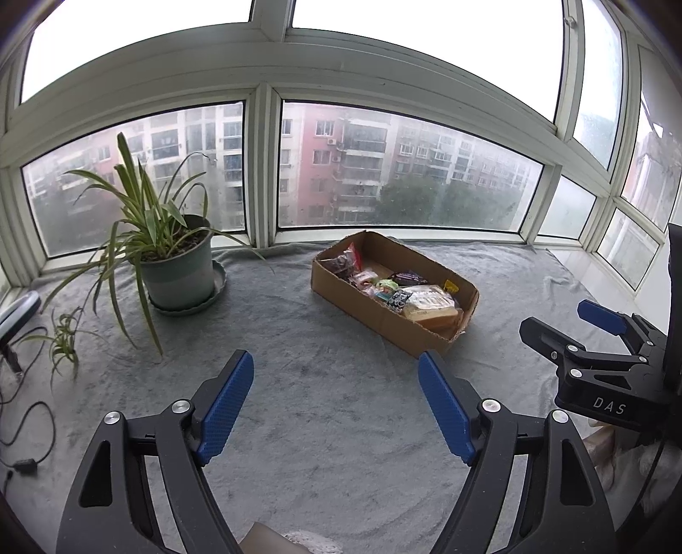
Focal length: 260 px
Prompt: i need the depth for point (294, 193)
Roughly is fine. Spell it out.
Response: five hundred twenty-four millimetres

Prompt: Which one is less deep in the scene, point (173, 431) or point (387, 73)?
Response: point (173, 431)

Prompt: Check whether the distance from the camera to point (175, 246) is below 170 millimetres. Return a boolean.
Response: false

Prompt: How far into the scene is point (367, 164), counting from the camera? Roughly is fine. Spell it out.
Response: five hundred twenty-two millimetres

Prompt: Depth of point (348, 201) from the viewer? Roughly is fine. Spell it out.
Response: five hundred sixty-nine millimetres

